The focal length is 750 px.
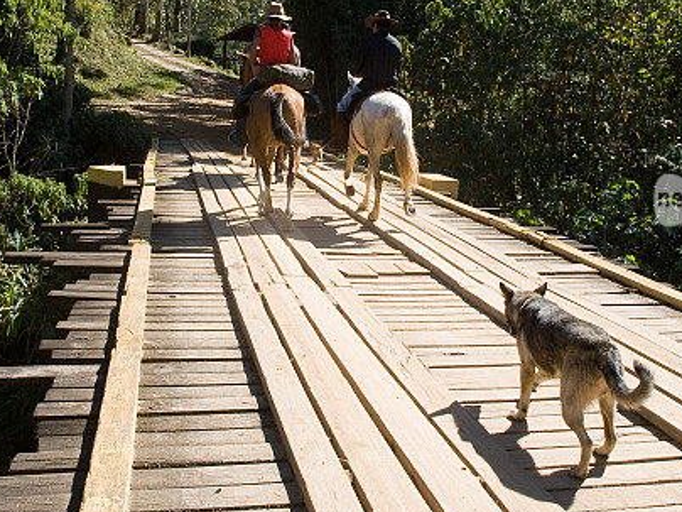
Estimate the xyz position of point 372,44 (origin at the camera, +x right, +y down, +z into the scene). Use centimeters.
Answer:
(34, -229, 801)

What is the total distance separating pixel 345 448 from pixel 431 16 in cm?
1093

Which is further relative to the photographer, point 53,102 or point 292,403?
point 53,102

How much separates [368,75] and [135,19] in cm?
2787

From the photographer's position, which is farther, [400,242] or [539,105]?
[539,105]

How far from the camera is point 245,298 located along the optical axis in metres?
5.30

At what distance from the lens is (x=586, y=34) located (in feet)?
35.5

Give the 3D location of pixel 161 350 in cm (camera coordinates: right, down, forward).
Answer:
(-104, 54, 447)

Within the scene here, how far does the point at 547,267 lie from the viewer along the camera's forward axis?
660cm

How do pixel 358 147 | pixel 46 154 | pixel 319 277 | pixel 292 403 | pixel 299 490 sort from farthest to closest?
pixel 46 154 > pixel 358 147 > pixel 319 277 > pixel 292 403 > pixel 299 490

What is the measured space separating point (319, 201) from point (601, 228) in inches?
145

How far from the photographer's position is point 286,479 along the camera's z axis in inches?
129

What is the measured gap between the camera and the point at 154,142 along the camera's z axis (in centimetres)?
1374

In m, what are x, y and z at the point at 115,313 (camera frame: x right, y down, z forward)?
(-1.48, 0.37, 5.02)

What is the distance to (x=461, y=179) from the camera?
12.1 m

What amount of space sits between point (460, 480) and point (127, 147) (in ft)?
40.4

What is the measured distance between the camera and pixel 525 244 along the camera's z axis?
7471 mm

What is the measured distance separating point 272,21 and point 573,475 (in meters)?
7.48

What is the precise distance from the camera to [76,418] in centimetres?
367

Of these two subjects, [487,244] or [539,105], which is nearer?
[487,244]

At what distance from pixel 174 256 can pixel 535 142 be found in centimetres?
678

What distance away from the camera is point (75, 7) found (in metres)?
13.4

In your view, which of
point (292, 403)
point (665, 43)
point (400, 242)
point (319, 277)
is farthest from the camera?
point (665, 43)
